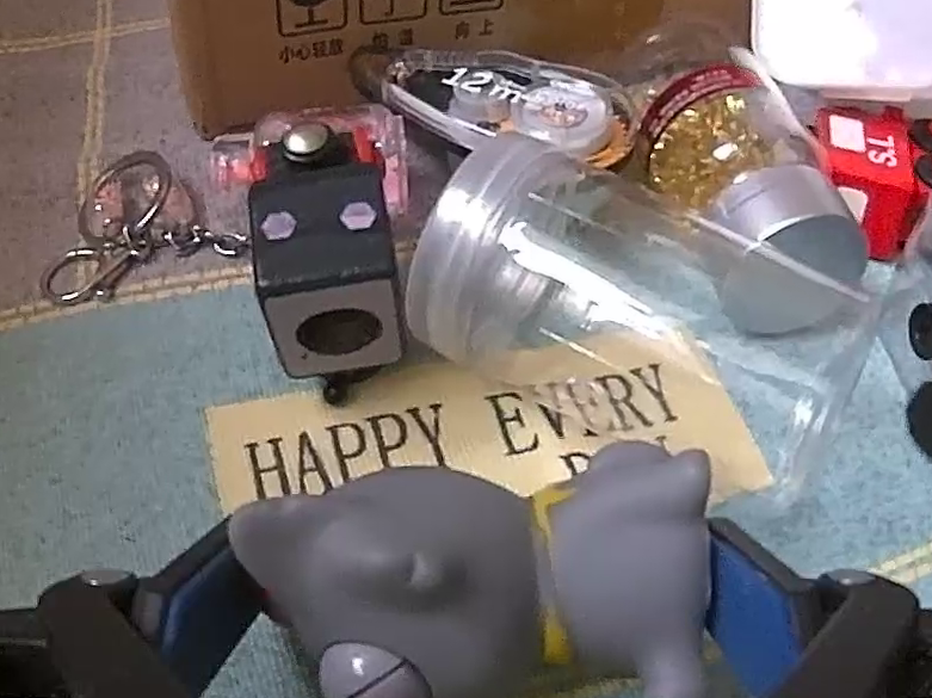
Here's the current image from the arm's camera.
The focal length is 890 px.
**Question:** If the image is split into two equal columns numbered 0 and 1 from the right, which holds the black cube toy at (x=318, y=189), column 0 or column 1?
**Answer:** Column 1

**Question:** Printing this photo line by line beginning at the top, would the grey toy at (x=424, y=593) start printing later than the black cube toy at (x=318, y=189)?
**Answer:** Yes

